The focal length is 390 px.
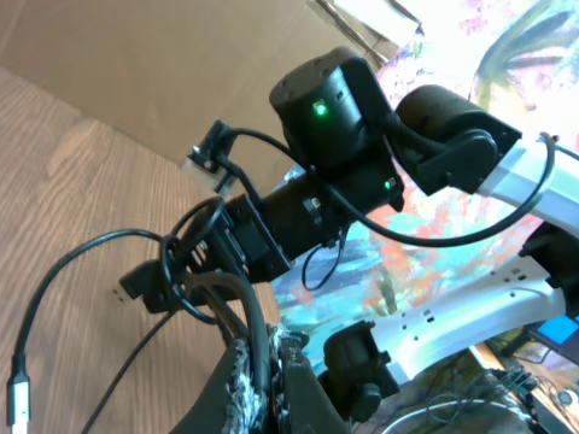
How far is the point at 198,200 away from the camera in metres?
0.804

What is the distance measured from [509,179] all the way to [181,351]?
402 mm

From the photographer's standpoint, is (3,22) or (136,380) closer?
(136,380)

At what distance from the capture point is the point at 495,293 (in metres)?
0.428

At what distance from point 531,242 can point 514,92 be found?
682 mm

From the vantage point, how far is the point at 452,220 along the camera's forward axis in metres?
1.171

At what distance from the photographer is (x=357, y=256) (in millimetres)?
1181

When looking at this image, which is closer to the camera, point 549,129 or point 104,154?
point 104,154

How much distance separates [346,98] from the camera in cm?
26.8

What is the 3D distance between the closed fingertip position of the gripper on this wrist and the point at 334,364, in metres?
0.381

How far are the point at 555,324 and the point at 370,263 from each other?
0.723 meters

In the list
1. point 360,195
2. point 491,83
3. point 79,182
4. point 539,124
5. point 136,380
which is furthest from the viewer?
point 539,124

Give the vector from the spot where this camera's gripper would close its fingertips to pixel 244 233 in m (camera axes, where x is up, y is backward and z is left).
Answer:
(0.022, -0.184, 0.027)

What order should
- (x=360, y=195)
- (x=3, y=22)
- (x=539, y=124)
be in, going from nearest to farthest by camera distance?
(x=360, y=195) < (x=3, y=22) < (x=539, y=124)

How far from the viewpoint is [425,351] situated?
426mm

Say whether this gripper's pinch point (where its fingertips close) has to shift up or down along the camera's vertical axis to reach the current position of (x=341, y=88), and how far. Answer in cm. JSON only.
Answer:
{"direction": "up", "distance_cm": 12.0}

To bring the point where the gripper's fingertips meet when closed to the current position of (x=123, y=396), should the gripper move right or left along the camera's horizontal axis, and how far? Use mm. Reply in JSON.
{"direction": "left", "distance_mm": 163}

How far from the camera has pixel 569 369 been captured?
1.774 metres

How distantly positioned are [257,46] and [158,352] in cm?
58.2

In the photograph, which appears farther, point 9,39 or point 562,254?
point 9,39

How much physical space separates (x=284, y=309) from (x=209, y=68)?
0.770 metres

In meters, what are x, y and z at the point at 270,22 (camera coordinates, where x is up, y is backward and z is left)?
(0.367, -0.735, 0.036)

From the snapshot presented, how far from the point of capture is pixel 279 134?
34.42 inches

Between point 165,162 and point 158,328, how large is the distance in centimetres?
44.3

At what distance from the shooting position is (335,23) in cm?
76.5

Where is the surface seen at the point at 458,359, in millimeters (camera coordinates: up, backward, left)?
(-538, -1494, -635)

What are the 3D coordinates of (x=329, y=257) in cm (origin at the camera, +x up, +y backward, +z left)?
(-11.7, -114.3, -11.5)
